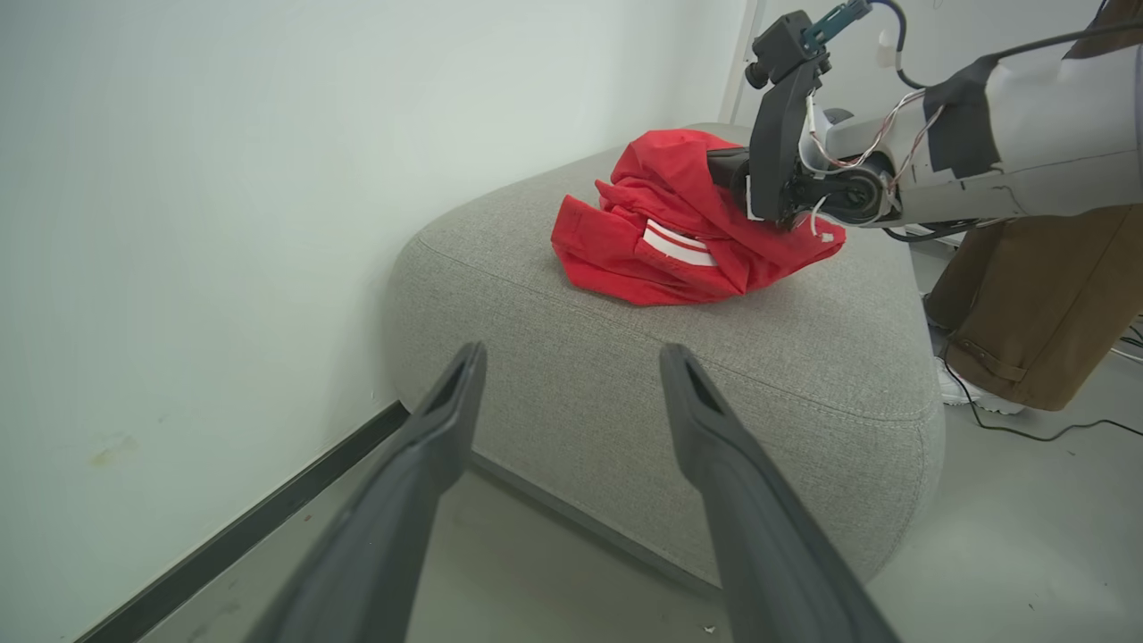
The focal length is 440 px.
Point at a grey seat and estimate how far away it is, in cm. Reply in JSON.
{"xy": [803, 357], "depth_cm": 34.5}
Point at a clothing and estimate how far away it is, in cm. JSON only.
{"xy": [678, 224], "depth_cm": 34.6}
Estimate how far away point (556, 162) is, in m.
0.762
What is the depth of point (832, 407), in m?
0.326
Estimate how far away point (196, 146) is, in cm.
31.2
